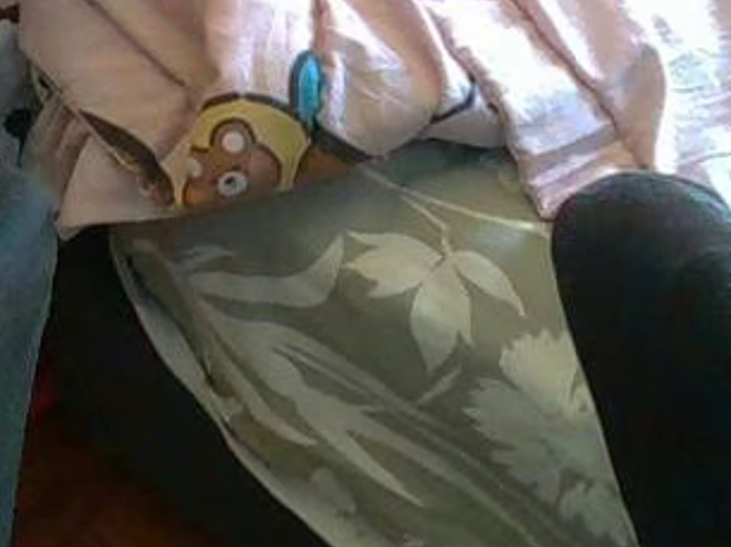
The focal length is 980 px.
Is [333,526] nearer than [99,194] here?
No

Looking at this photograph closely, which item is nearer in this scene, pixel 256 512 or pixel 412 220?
pixel 412 220

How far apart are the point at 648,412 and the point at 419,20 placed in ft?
1.21

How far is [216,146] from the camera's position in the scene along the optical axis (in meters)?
0.41

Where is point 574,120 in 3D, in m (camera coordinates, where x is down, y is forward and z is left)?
(-0.071, 0.454, -0.096)

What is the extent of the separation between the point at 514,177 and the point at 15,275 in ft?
1.30

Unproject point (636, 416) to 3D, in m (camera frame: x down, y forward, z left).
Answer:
(0.013, 0.092, -0.024)

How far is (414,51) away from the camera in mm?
433

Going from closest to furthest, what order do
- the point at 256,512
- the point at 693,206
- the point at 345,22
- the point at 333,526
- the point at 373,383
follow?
1. the point at 693,206
2. the point at 345,22
3. the point at 373,383
4. the point at 333,526
5. the point at 256,512

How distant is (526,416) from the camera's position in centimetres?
44.4

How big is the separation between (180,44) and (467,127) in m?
0.14

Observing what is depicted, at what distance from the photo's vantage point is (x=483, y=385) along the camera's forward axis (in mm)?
450

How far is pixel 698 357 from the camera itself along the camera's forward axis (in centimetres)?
8.0

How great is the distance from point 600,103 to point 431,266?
112 mm

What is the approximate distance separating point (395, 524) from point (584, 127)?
0.23 metres

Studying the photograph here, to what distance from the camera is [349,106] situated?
1.388 feet

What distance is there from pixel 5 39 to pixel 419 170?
0.22m

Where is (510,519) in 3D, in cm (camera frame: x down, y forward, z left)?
(11.8, 48.9, -6.8)

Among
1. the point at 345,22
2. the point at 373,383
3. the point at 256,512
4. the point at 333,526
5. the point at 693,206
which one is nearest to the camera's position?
the point at 693,206

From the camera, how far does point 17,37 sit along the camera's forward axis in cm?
45.8

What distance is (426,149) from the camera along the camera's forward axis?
0.47 metres

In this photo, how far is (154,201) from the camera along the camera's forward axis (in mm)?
448

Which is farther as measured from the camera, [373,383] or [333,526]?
[333,526]
